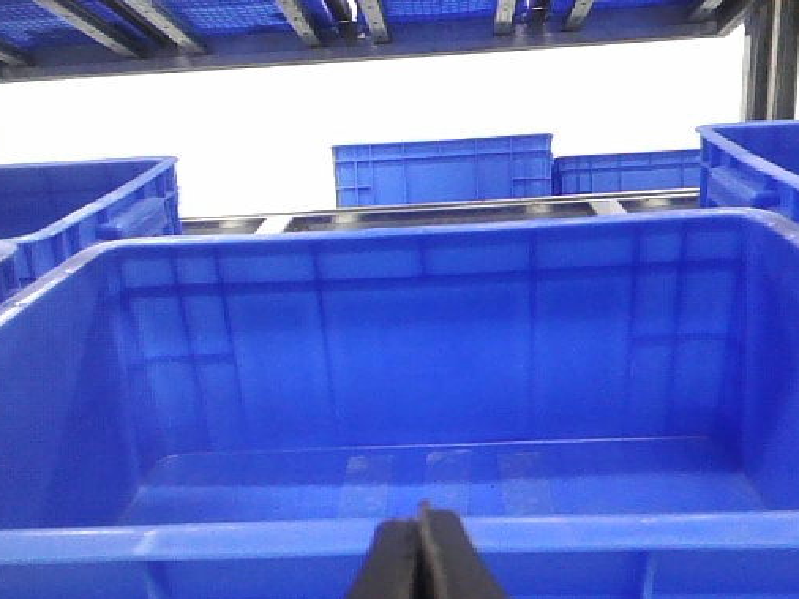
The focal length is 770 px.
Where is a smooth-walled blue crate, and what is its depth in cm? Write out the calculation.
Pixel: (483, 166)
Endpoints: (334, 177), (552, 164)
Span in pixels = sqrt((552 - 334)^2 + (177 - 164)^2) = 218 px
True span: about 39.7 cm
Depth = focal length * true span / span in pixels = 770 * 39.7 / 218 = 140.2 cm
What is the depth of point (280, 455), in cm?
54.1
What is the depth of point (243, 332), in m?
0.513
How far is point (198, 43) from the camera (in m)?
1.881
